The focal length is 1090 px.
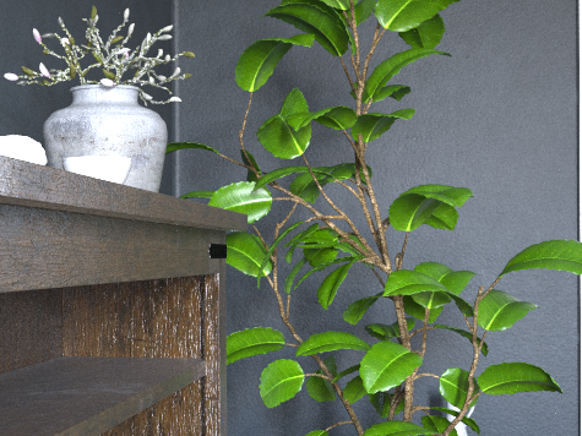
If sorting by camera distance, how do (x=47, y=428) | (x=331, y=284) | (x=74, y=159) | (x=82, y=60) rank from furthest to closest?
(x=82, y=60) → (x=331, y=284) → (x=74, y=159) → (x=47, y=428)

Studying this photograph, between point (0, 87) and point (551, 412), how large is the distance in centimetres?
227

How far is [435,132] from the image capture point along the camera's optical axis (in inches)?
149

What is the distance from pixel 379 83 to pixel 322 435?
3.01ft

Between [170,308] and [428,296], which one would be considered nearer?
[170,308]

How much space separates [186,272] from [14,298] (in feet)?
1.29

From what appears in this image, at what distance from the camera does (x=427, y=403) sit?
3750 millimetres

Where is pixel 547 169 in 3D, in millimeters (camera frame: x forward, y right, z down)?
(3734, 838, -157)

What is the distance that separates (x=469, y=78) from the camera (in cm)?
377

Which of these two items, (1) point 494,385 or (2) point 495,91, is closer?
(1) point 494,385

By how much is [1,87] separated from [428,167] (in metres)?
1.87

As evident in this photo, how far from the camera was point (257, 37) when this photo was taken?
12.7 ft

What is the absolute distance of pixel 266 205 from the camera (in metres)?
2.77

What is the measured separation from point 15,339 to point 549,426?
7.00 feet

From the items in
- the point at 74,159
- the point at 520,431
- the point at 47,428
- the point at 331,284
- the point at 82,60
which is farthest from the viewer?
the point at 520,431

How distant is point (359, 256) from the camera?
8.72 feet

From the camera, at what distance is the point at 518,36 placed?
3.76 meters

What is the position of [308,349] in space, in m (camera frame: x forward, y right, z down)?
(2.72, 0.04, 0.33)

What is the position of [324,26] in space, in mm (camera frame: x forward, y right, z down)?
(2743, 78, -474)

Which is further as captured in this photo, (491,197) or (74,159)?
(491,197)

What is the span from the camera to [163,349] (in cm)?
244

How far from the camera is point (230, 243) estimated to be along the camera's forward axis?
9.95 feet

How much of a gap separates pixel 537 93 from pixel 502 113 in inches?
4.9
